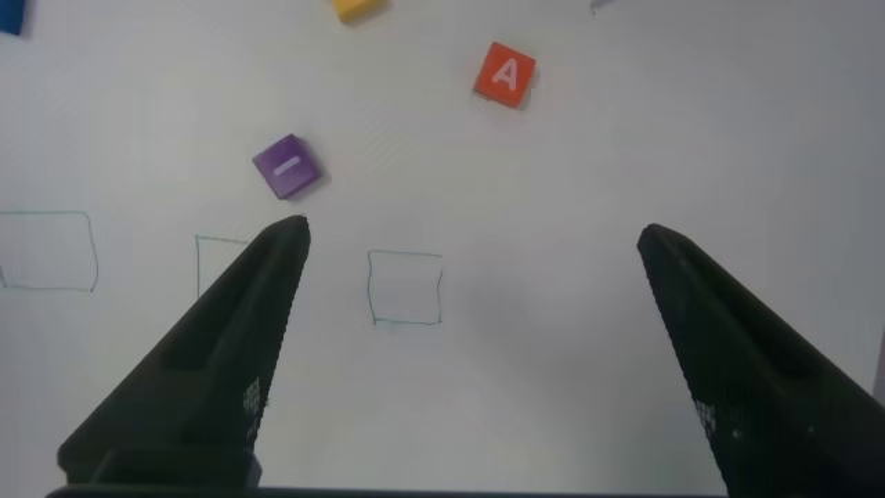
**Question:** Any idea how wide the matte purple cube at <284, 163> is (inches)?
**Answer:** That'd be about 1.2 in.

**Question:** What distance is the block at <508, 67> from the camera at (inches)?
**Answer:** It's about 10.9 in away.

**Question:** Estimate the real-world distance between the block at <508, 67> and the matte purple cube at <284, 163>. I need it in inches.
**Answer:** Best guess: 5.9 in.

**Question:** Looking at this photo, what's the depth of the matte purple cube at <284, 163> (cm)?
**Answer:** It's 27.2 cm away.

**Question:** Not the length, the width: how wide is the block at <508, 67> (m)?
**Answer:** I'd say 0.031 m.

